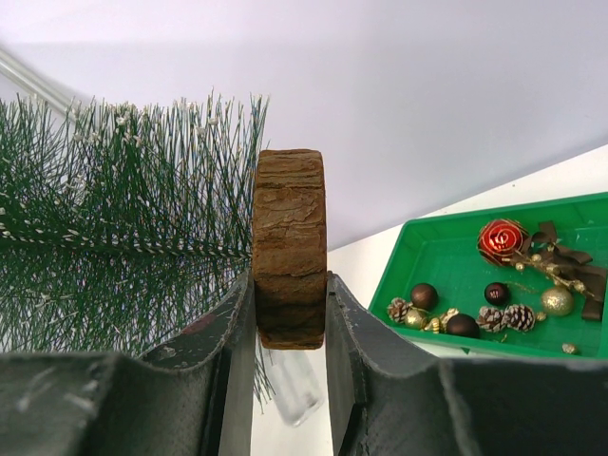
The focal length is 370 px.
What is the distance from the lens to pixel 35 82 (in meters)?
0.860

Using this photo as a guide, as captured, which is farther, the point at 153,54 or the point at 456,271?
the point at 153,54

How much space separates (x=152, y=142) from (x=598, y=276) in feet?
1.805

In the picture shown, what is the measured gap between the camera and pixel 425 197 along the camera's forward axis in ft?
2.674

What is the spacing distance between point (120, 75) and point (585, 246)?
91.9 cm

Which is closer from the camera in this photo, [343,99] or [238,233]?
[238,233]

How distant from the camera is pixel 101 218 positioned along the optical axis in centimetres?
17.0

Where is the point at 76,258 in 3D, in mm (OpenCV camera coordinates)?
(-108, 13, 175)

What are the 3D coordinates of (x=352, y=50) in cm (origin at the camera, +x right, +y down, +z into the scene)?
(8.3, -30.4, 62.4)

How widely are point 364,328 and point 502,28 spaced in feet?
2.022

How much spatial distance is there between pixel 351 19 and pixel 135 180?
1.794 feet

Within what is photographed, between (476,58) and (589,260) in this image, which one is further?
(476,58)

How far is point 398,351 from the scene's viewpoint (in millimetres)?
75

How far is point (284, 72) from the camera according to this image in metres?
0.689

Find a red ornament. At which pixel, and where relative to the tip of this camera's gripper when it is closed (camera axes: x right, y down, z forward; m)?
[502,240], offset (0.307, -0.005, 0.418)

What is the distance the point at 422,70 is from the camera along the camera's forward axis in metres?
0.616

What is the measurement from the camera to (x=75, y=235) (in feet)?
0.565

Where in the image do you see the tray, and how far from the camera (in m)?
(447, 249), 0.722 m

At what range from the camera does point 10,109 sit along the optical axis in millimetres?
169
